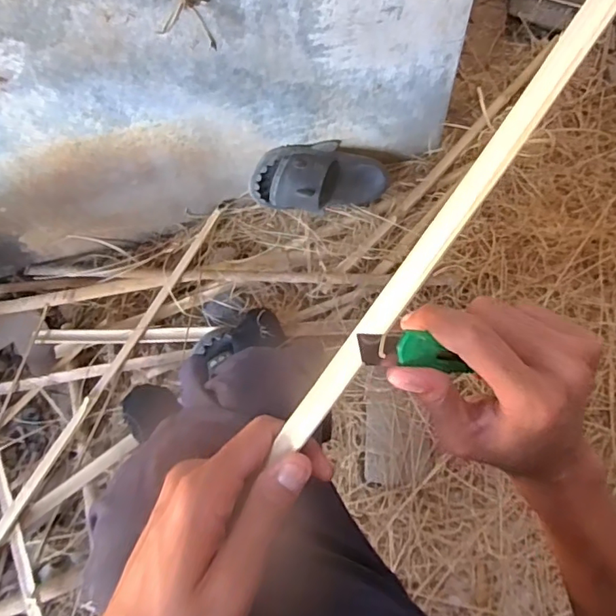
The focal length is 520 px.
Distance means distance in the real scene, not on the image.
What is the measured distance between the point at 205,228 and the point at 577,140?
838 millimetres

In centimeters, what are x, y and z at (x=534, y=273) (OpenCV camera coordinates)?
(41.6, -7.2, 94.5)

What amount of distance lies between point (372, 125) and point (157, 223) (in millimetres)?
497

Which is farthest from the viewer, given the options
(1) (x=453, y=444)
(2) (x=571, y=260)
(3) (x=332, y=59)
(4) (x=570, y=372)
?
(2) (x=571, y=260)

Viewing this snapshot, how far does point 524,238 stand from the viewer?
3.155 ft

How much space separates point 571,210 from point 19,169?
1.010m

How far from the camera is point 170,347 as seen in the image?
1067 millimetres

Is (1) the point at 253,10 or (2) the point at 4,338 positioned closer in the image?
(1) the point at 253,10

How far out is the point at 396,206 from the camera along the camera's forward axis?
1.045 metres

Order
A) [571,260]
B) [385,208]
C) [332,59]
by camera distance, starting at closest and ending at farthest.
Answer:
[332,59], [571,260], [385,208]

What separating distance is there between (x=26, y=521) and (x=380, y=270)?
740 mm

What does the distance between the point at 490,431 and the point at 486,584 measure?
689mm

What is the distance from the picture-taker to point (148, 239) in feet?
3.655

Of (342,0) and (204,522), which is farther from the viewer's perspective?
(342,0)

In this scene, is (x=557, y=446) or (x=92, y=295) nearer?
(x=557, y=446)

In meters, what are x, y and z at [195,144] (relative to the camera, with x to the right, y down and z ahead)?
(-0.203, -0.300, 0.895)

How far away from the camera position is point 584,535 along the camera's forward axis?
339mm

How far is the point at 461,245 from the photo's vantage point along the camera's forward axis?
3.285 feet

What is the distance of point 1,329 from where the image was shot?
1.073 m

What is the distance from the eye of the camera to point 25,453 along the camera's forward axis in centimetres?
101.8

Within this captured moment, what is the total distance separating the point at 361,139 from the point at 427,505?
663 mm

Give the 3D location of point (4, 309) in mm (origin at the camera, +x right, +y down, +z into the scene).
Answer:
(-623, -8, 1086)

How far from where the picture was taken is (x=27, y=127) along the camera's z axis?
30.05 inches
